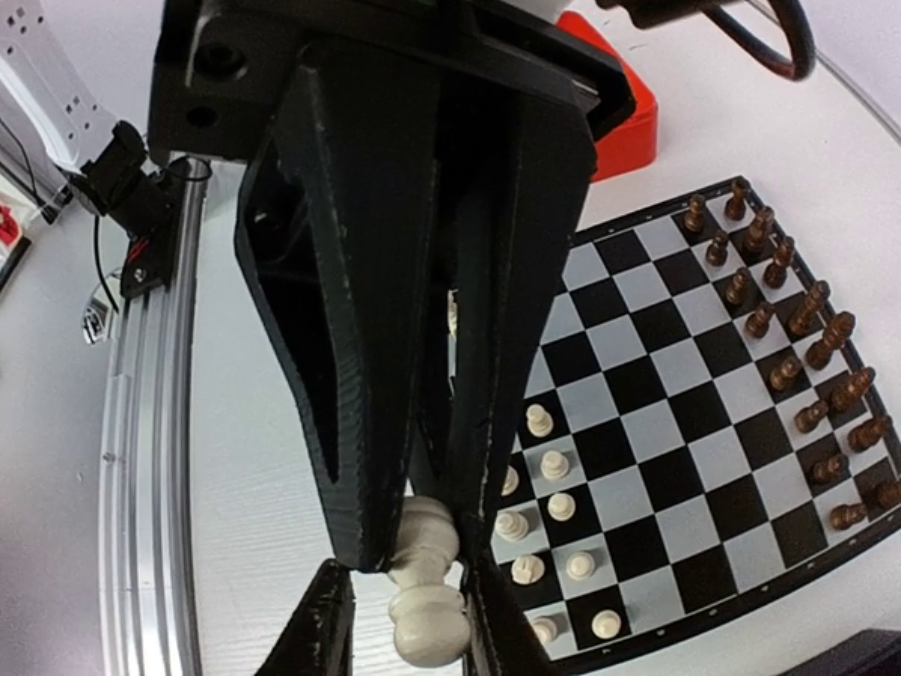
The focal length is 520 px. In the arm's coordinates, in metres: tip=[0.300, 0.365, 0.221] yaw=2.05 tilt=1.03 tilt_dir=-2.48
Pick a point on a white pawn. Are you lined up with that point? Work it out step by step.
White pawn: at (434, 634)
Where the gripper would land, going straight down: (405, 579)
Offset right in the image ≈ 0.013 m
Offset up in the image ≈ -0.010 m
Image right, in the arm's axes = (cos(yaw), sin(yaw)) = (cos(2.05), sin(2.05)) = (-0.461, 0.887)
Image up, in the arm's axes = (-sin(yaw), cos(yaw)) = (-0.887, -0.461)
Move = offset right × image right + offset up × image up = 0.013 × (-0.461, 0.887) + (-0.010) × (-0.887, -0.461) = (0.003, 0.016) m
Target = tip + move = (0.300, 0.365) + (0.003, 0.016) = (0.303, 0.381) m
Distance to move = √(0.003² + 0.016²) = 0.016 m
Lined up (within 0.02 m)? 0.016 < 0.02, so yes
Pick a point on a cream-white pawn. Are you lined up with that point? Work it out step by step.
Cream-white pawn: at (537, 419)
Where the gripper would land, going straight down: (405, 579)
Offset right in the image ≈ 0.021 m
Offset up in the image ≈ 0.097 m
Image right, in the arm's axes = (cos(yaw), sin(yaw)) = (cos(2.05), sin(2.05)) = (-0.461, 0.887)
Image up, in the arm's axes = (-sin(yaw), cos(yaw)) = (-0.887, -0.461)
Move = offset right × image right + offset up × image up = 0.021 × (-0.461, 0.887) + 0.097 × (-0.887, -0.461) = (-0.096, -0.026) m
Target = tip + move = (0.300, 0.365) + (-0.096, -0.026) = (0.204, 0.339) m
Distance to move = √((-0.096)² + (-0.026)²) = 0.099 m
Lined up (within 0.02 m)? 0.099 ≥ 0.02, so no
